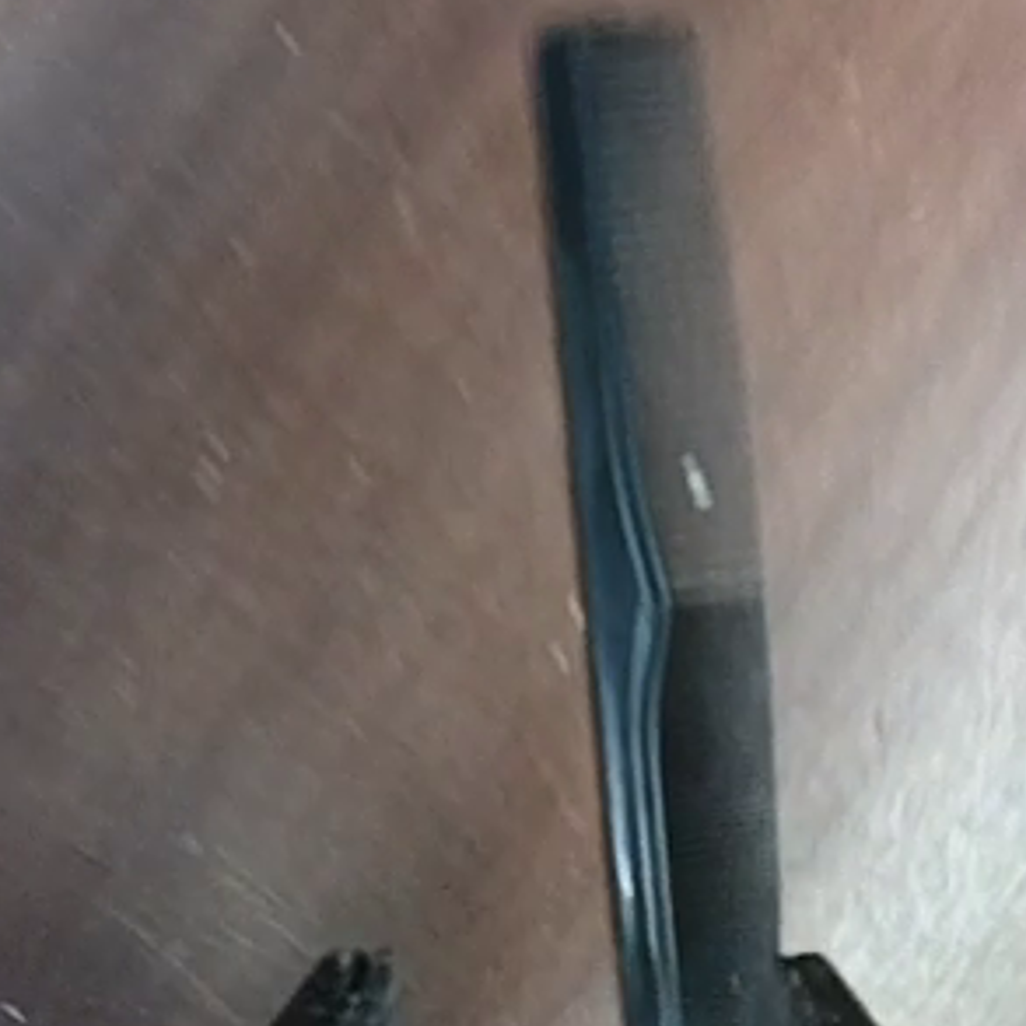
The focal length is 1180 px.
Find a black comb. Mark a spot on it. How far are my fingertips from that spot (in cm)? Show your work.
Where the fingertips would meet: at (574, 1010), depth ≈ 9.3 cm
Black comb: at (639, 250), depth ≈ 16.8 cm
Ahead = object depth - fingertip depth = 16.8 - 9.3 = 7.5 cm
Right of the fingertips ≈ 1.0 cm
Down from the fingertips ≈ -7.4 cm
Distance = √(ahead² + right² + down²) = √(7.5² + 1.0² + (-7.4)²) = 10.6 cm
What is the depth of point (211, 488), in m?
0.165
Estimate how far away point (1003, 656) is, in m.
0.156
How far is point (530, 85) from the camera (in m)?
0.173
